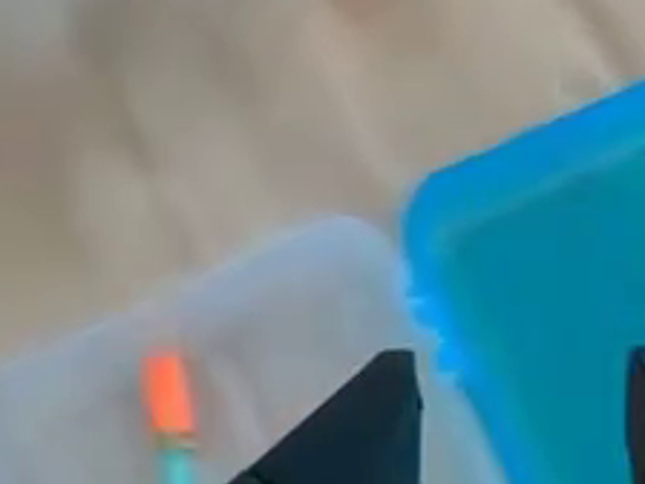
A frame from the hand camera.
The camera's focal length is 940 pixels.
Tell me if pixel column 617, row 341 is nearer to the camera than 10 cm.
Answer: No.
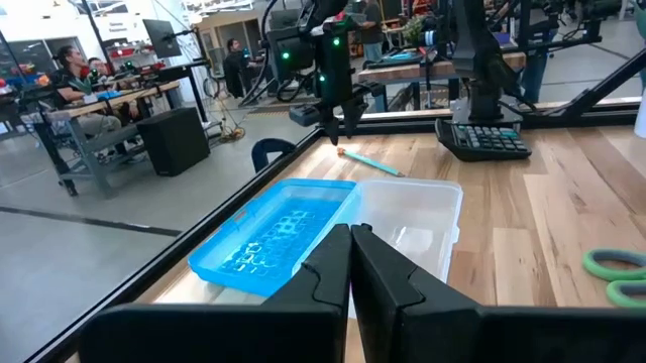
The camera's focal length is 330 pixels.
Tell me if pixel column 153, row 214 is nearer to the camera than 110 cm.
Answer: No.
